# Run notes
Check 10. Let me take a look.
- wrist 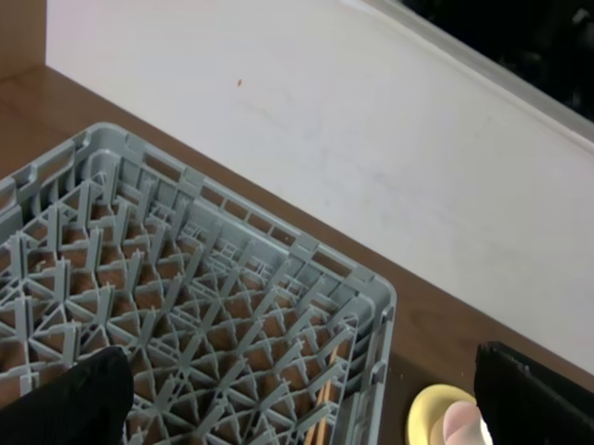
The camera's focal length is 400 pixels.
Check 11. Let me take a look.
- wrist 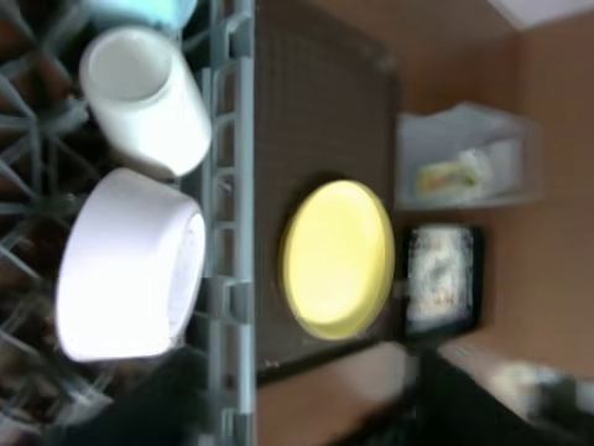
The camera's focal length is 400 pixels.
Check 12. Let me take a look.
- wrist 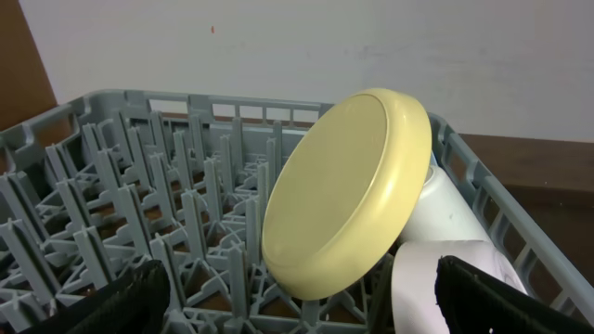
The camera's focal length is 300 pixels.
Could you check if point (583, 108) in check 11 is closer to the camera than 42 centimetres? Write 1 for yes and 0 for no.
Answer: 0
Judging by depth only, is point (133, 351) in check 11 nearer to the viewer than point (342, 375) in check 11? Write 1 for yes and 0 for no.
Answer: 1
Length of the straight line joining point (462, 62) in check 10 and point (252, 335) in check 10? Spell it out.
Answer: forty-seven centimetres
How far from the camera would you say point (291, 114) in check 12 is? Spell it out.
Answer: forty-three centimetres
